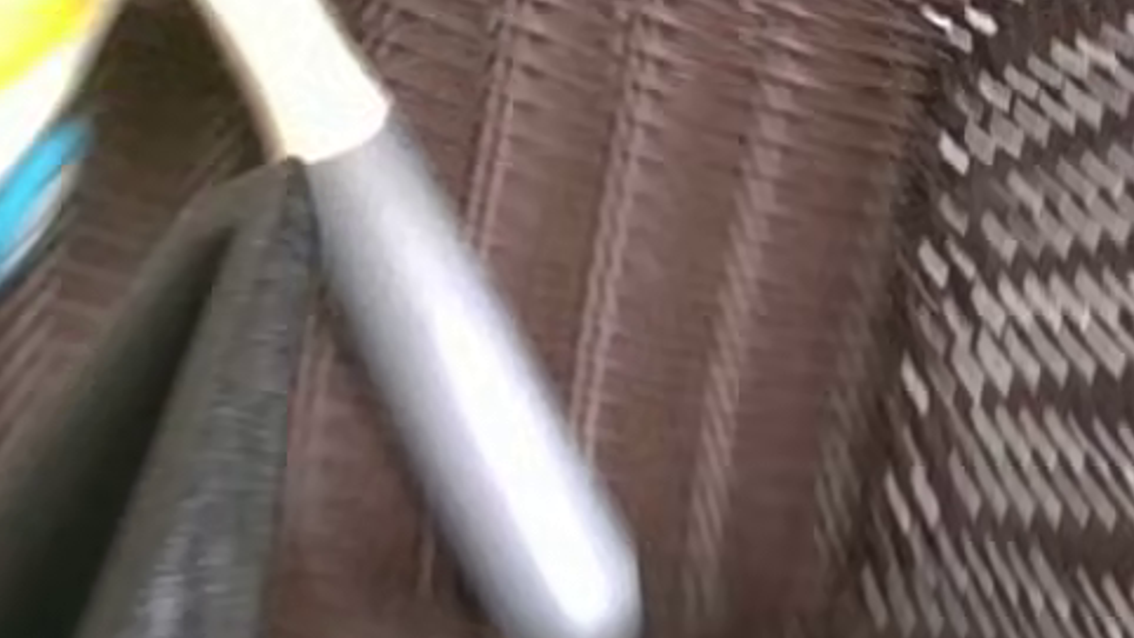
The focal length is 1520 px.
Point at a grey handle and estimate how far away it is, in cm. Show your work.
Pixel: (523, 509)
Endpoints: (402, 448), (542, 374)
Apparent span = √((542 - 402)² + (448 - 374)²) = 158 px
True span ≈ 2.3 cm
Distance = focal length · true span / apparent span = 1520 · 2.3 / 158 = 22.1 cm
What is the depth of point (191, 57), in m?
0.246
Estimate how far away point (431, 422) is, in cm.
22.4
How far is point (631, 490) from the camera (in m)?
0.260
